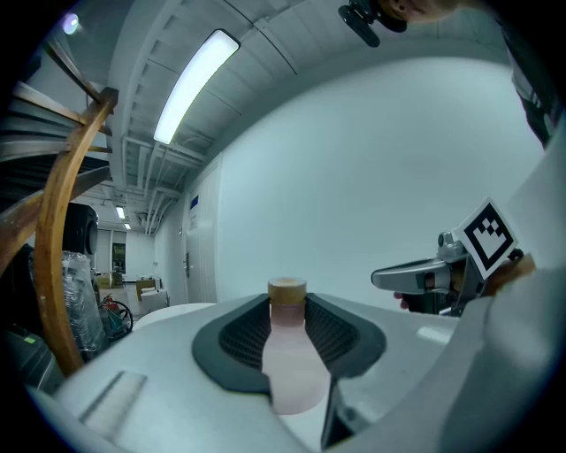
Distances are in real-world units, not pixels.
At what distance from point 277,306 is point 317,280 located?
50.1 cm

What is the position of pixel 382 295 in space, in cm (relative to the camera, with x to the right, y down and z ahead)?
(35.6, 24.3, 38.8)

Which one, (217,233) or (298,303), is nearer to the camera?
(298,303)

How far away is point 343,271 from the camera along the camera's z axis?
483 mm

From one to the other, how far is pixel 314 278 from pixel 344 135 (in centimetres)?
66.5

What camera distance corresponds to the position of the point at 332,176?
0.541m

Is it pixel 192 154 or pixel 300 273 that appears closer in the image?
pixel 300 273

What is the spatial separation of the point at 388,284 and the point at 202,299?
1558mm

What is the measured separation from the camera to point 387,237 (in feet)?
1.326

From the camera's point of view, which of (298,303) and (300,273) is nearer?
(298,303)

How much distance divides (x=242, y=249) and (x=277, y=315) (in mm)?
785

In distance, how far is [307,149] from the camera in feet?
2.047

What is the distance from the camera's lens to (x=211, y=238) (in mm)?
1086

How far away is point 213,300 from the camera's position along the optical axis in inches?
39.68

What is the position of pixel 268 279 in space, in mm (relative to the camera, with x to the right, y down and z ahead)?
(-84, 275, 686)

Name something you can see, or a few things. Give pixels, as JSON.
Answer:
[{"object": "container", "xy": [287, 354]}]

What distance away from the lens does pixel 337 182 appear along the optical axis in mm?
528

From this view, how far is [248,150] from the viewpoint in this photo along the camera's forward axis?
0.911 metres
